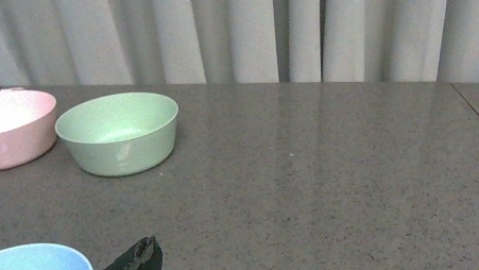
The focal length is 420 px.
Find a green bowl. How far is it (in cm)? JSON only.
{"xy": [134, 142], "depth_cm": 39.0}
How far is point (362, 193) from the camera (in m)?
0.386
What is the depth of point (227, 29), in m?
0.630
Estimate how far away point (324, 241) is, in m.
0.331
